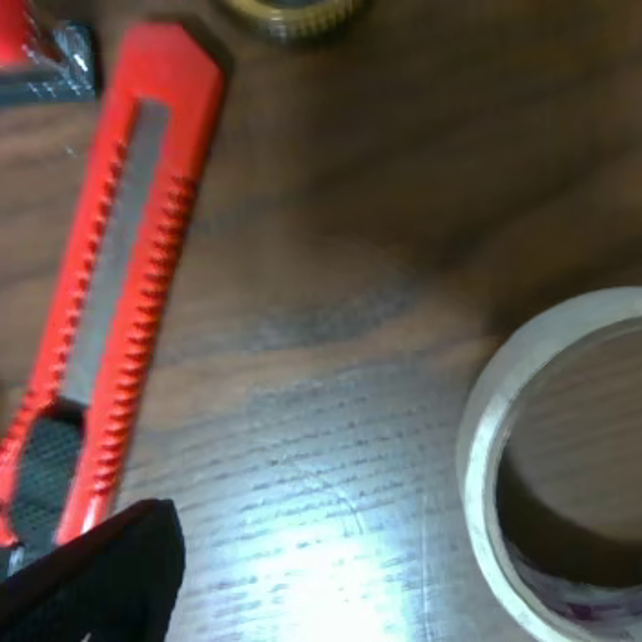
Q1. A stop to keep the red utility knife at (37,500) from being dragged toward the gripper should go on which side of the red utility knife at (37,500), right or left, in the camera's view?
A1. right

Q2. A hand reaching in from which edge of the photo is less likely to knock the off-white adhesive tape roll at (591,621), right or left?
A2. left

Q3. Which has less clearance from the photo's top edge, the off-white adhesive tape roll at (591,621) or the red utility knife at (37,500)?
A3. the red utility knife

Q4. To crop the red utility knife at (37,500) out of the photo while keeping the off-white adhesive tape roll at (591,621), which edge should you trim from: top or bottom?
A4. top

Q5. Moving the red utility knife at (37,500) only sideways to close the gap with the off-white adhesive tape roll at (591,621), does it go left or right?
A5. right

